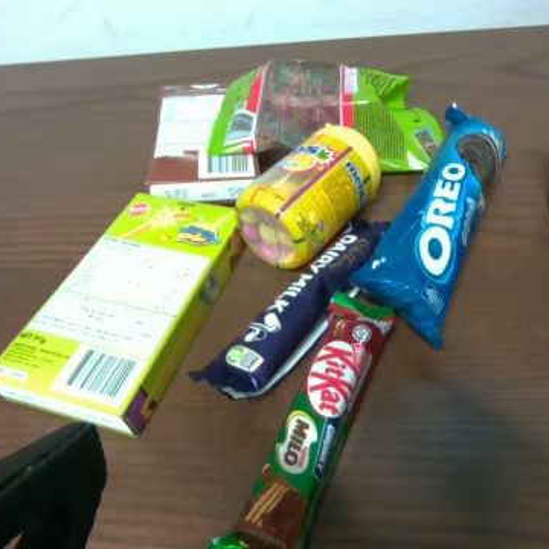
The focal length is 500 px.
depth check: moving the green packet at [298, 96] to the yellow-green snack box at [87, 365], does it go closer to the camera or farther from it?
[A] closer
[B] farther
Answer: A
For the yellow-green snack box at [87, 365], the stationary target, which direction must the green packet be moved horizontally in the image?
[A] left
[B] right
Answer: A
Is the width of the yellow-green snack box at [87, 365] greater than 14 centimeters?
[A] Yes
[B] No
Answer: B
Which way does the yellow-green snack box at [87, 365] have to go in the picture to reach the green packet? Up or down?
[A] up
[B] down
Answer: A
